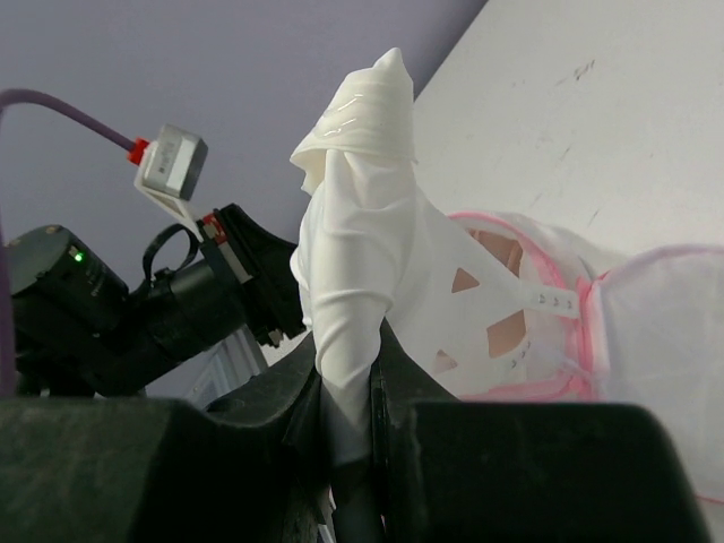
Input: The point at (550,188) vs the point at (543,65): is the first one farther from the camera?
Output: no
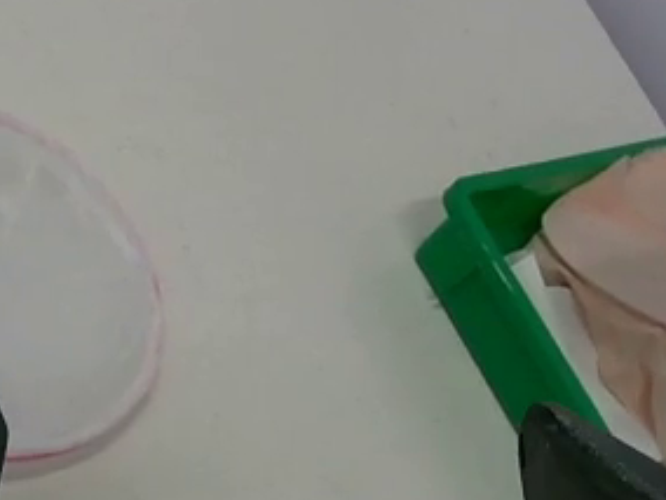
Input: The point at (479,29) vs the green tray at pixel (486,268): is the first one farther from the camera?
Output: yes
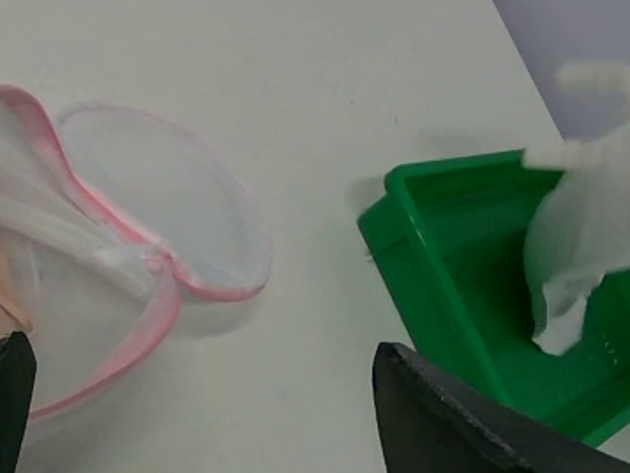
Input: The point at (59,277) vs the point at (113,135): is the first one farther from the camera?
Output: no
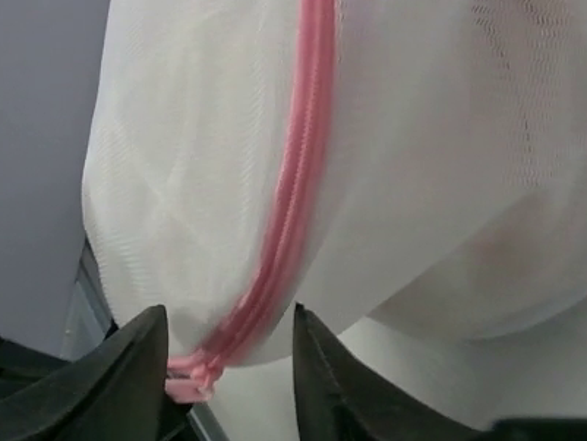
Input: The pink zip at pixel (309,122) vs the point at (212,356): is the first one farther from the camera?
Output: no
